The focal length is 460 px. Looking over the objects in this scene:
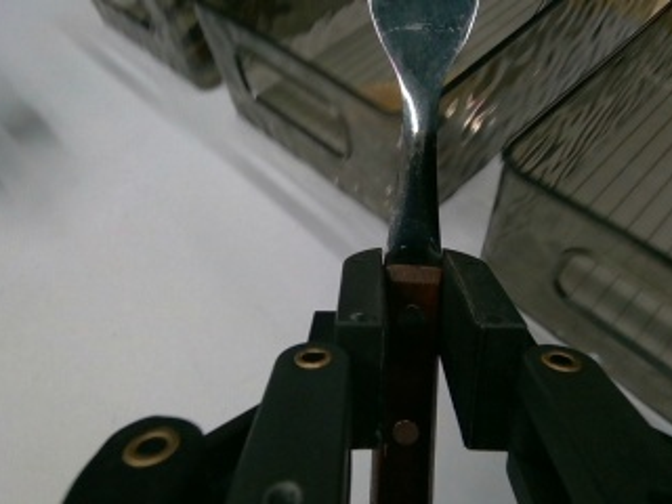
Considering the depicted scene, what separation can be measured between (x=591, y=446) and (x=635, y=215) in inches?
8.19

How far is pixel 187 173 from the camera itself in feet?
0.899

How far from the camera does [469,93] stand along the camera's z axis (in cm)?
18.4

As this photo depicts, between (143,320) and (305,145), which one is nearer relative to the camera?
(143,320)

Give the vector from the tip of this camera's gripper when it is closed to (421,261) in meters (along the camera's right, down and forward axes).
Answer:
(0.001, -0.005, -0.022)

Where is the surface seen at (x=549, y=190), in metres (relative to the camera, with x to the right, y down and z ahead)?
(0.066, -0.019, 0.137)

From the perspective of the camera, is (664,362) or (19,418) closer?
(664,362)

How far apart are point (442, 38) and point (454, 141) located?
0.118m

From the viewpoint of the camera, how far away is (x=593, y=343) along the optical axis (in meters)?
0.169

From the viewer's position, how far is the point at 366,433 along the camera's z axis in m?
0.072

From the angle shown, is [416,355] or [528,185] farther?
[528,185]

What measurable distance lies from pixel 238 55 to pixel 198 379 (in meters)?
0.159

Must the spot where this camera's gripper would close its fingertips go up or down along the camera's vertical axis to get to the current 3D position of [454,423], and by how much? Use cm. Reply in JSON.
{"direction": "down", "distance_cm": 6.1}

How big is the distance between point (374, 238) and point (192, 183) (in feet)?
0.374

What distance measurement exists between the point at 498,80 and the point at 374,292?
15.6 centimetres

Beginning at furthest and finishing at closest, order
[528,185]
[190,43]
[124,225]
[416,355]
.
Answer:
[190,43]
[124,225]
[528,185]
[416,355]

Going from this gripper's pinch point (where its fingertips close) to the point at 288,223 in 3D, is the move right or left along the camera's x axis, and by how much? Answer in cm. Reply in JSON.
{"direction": "left", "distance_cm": 4.0}

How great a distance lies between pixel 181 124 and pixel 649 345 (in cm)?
27.9

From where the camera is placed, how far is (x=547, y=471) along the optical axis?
0.195ft

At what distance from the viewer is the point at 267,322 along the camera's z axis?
0.213 m

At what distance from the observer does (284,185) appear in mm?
257

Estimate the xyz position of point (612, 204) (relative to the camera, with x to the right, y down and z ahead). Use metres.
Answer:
(0.139, -0.024, 0.220)

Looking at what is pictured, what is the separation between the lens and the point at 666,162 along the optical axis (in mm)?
229

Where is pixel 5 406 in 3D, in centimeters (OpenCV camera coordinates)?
(-14.5, 6.8, 21.0)

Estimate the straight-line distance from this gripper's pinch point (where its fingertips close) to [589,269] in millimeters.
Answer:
75

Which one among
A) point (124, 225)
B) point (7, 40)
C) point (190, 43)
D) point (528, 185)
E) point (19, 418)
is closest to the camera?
point (528, 185)

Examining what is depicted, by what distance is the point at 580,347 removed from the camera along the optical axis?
179mm
